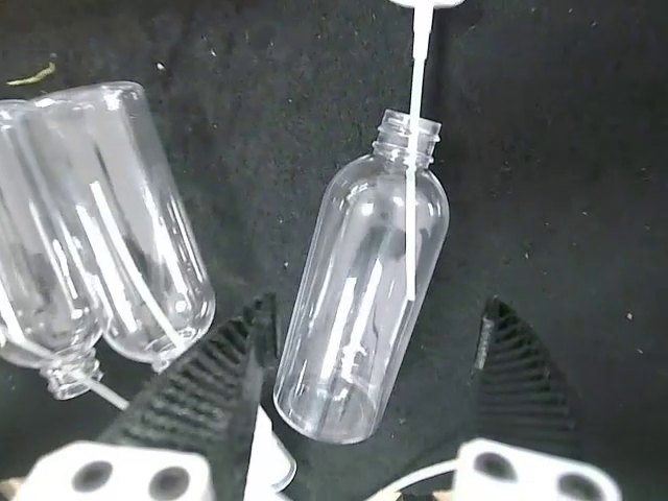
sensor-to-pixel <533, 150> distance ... 16 cm
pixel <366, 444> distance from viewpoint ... 21 cm
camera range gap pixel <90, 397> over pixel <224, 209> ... 4 cm
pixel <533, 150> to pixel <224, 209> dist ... 11 cm
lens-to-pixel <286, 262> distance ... 19 cm
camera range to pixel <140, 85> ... 17 cm
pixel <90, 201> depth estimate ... 17 cm
